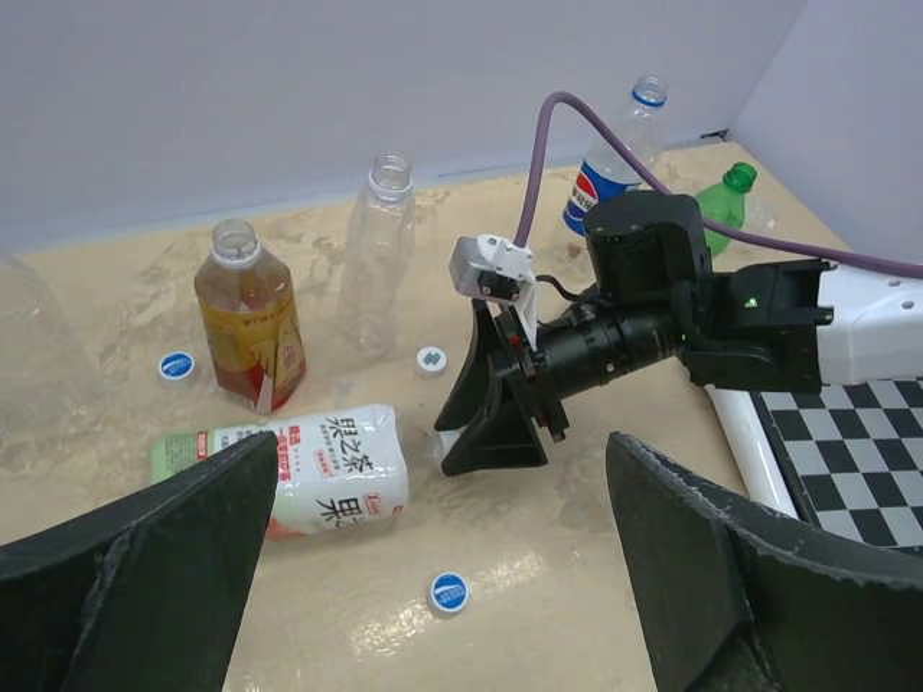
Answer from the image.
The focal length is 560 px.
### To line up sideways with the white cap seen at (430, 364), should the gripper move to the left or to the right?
Left.

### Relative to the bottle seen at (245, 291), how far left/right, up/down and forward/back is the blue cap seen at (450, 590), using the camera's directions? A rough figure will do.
14 centimeters right, 22 centimeters down, 4 centimeters forward.

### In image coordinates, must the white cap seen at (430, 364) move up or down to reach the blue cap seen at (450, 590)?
Down.

